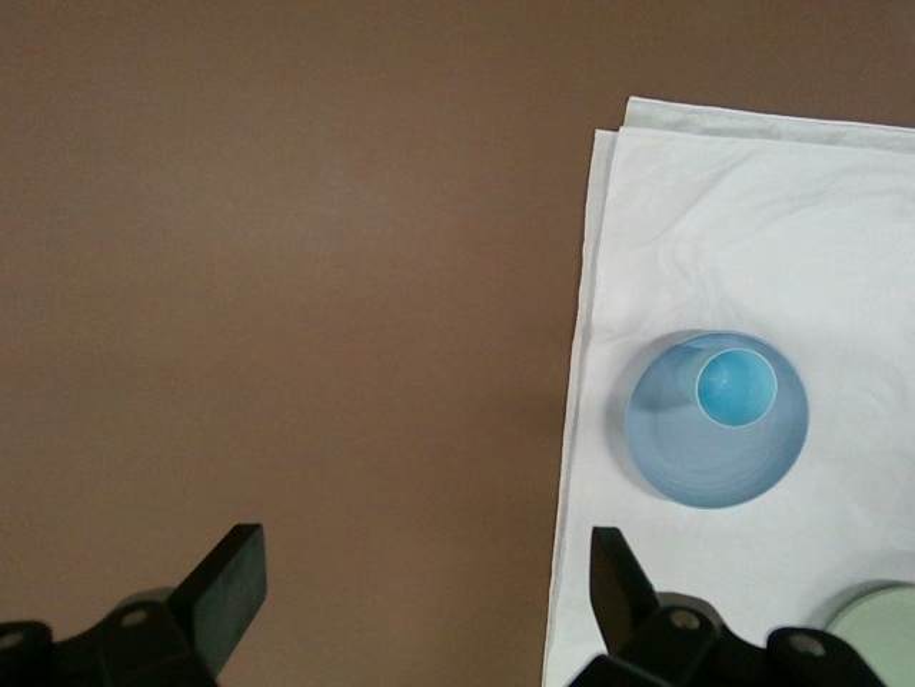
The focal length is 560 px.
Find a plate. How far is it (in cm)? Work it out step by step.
Pixel: (701, 464)
Endpoints: (651, 485), (781, 355)
Apparent span = sqrt((781 - 651)^2 + (485 - 355)^2) = 184 px
True span ≈ 20.1 cm
Depth = focal length * true span / apparent span = 560 * 20.1 / 184 = 61.2 cm
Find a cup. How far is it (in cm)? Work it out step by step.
Pixel: (737, 388)
Endpoints: (727, 348), (727, 425)
Apparent span = 425 - 348 = 77 px
True span ≈ 8.3 cm
Depth = focal length * true span / apparent span = 560 * 8.3 / 77 = 60.4 cm
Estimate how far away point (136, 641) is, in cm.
9.9
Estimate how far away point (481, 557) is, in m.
0.655
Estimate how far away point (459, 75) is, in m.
0.579
